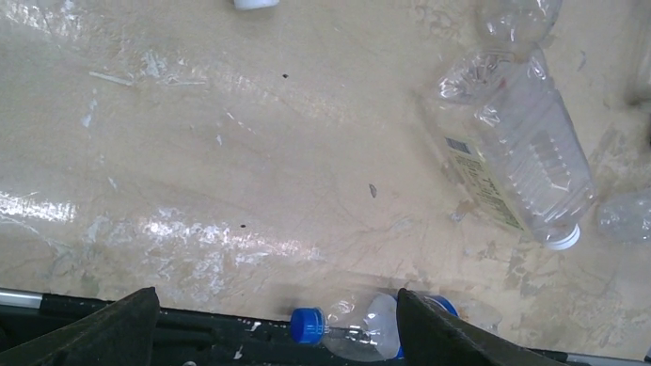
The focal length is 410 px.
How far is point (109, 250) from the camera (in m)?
0.30
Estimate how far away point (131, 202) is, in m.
0.29
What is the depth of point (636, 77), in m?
0.46
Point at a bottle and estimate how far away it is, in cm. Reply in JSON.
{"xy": [645, 215], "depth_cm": 49.1}
